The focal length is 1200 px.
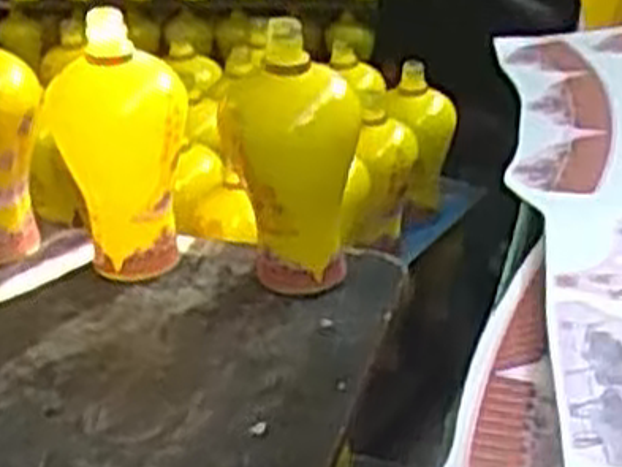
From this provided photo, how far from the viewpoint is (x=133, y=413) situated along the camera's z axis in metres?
0.793

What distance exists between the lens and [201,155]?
1224 millimetres

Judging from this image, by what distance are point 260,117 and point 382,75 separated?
1.668 feet

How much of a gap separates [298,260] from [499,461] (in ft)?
1.873

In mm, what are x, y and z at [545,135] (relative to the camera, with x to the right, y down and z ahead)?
(99, -41, 504)

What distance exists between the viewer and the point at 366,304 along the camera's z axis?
898 millimetres

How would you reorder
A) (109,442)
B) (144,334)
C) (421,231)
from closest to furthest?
(109,442) → (144,334) → (421,231)

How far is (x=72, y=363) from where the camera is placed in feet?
2.833

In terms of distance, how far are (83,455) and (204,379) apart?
0.107m

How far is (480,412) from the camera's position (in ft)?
1.169

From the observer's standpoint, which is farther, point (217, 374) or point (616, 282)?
point (217, 374)

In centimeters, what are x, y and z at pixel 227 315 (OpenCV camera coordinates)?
(-6.2, 6.1, 88.8)

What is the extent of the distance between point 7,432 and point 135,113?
23.7 centimetres

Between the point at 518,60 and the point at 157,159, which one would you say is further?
the point at 157,159

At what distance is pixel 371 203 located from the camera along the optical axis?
1302 millimetres

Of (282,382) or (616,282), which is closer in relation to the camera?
(616,282)

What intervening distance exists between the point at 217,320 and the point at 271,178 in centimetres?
11.9

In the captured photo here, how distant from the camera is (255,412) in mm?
796

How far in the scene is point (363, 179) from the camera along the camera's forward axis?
4.185ft

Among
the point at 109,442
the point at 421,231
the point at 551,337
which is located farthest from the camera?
the point at 421,231

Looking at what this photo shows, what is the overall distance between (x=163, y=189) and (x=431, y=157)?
51.3 cm

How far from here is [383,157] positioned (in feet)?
4.085

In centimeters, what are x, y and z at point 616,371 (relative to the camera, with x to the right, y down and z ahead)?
(8.8, 4.0, 34.4)
